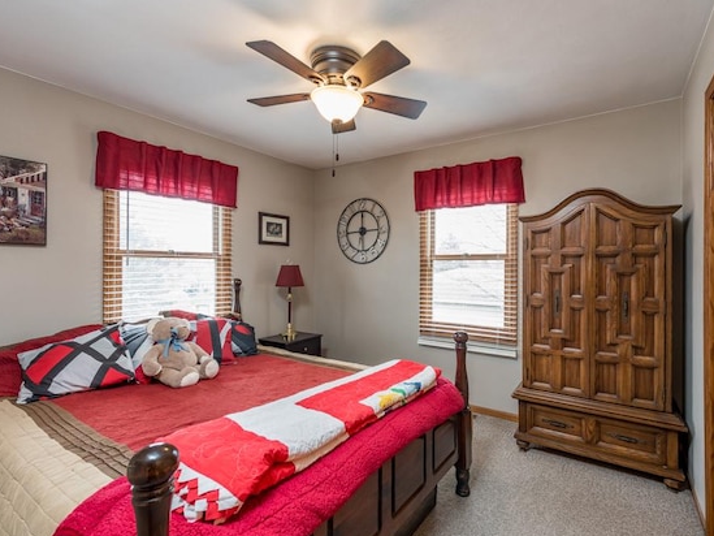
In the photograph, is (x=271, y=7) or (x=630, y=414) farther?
(x=630, y=414)

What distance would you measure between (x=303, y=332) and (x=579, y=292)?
2.85 metres

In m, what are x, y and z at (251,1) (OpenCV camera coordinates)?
(-0.50, -1.25, 1.80)

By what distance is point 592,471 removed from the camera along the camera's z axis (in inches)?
109

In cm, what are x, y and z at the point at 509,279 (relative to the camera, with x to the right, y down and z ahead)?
(136, 10, 360)

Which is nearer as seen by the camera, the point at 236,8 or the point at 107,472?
the point at 107,472

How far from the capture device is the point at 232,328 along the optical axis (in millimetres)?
3154

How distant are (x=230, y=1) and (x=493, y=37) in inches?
53.8

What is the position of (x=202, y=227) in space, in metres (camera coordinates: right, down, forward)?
(-1.45, -0.38, 3.57)

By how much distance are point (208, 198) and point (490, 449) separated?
317 cm

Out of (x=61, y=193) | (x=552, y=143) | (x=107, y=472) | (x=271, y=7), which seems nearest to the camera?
(x=107, y=472)

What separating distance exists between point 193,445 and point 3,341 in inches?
79.7

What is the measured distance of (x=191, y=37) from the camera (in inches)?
81.5

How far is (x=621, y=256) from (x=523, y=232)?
0.66 m

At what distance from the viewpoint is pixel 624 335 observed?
2.76m

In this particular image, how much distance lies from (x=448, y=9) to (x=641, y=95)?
1.89 metres

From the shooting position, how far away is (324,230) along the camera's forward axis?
4.78 metres

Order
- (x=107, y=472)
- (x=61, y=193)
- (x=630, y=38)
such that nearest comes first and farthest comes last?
(x=107, y=472)
(x=630, y=38)
(x=61, y=193)

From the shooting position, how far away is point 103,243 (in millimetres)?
2846

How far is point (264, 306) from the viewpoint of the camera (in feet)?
13.8

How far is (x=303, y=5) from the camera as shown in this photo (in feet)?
6.01

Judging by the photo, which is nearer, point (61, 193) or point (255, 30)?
point (255, 30)

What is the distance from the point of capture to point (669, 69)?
2542 millimetres
